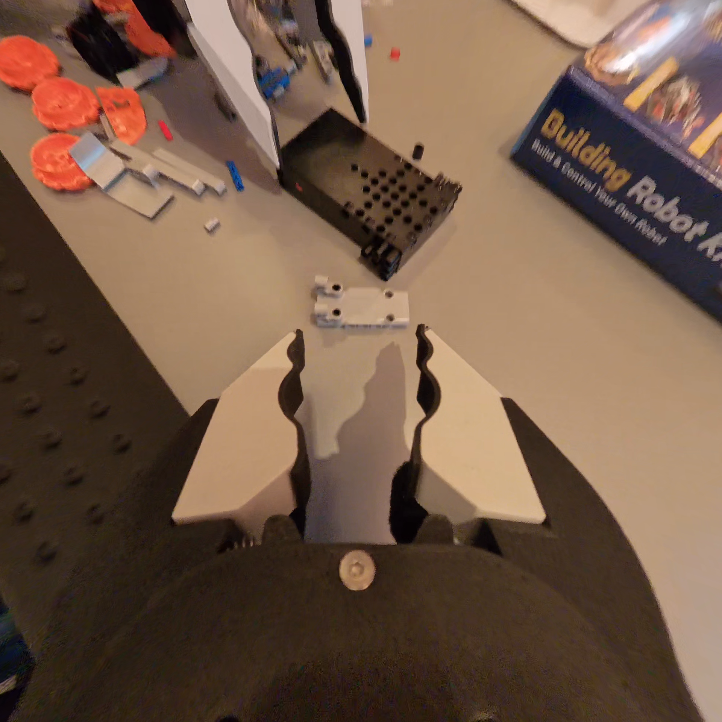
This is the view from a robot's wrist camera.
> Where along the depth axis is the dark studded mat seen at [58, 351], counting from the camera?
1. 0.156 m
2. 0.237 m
1
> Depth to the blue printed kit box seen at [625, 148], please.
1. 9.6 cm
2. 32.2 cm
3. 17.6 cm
3
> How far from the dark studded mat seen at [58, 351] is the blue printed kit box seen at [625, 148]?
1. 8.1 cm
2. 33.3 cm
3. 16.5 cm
2
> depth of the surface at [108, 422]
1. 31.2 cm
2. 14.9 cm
2
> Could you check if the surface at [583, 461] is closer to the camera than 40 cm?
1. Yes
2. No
1
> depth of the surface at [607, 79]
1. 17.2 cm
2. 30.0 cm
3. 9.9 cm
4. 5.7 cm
1
